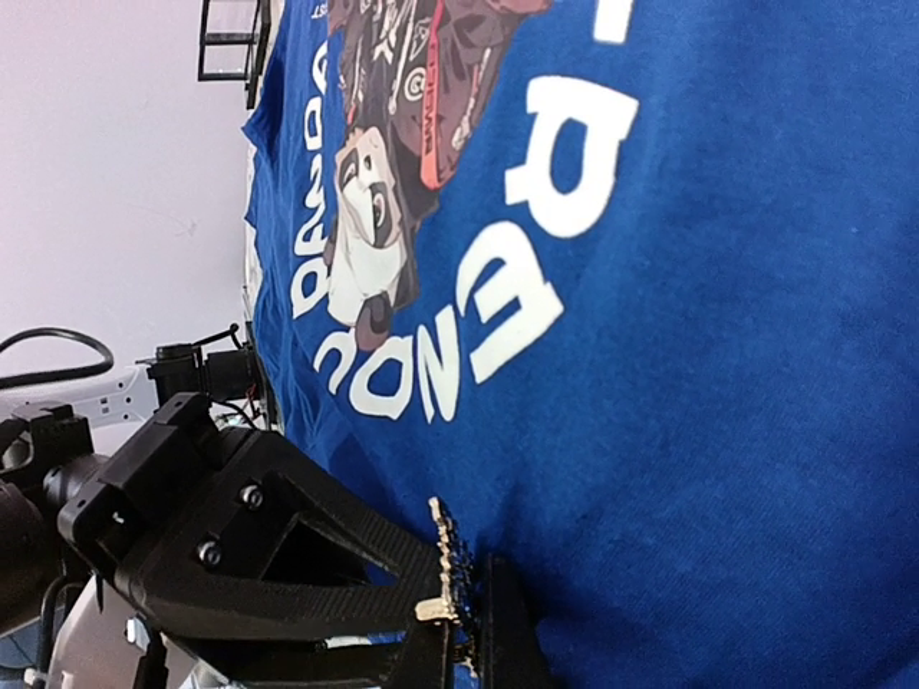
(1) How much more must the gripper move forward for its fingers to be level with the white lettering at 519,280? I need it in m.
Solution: The forward offset of the white lettering at 519,280 from the gripper's fingertips along the gripper's pointing direction is 0.029 m.
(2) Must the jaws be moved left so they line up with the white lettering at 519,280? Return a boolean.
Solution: False
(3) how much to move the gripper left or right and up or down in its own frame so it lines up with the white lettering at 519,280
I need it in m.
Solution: To center the white lettering at 519,280 on the tool axis, the gripper moves 0.013 m to the right and 0.056 m up.
